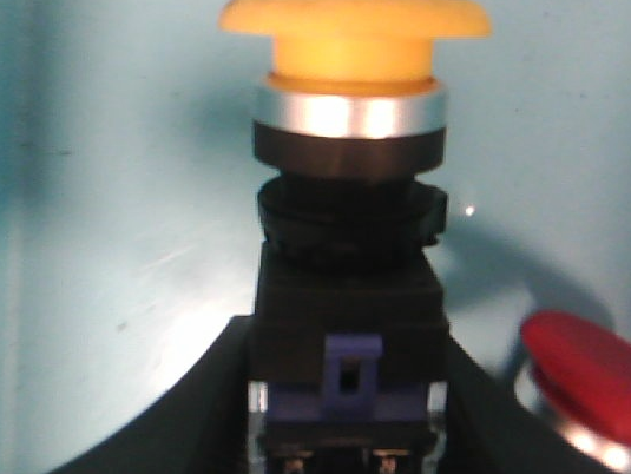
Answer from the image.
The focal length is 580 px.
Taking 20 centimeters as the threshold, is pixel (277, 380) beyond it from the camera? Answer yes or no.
no
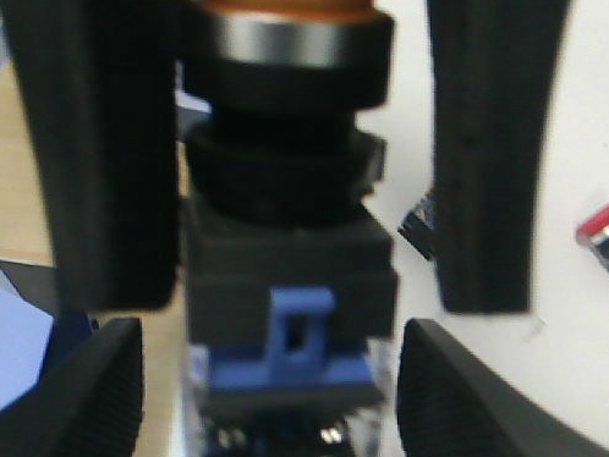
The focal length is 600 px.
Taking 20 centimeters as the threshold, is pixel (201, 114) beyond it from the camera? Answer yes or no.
no
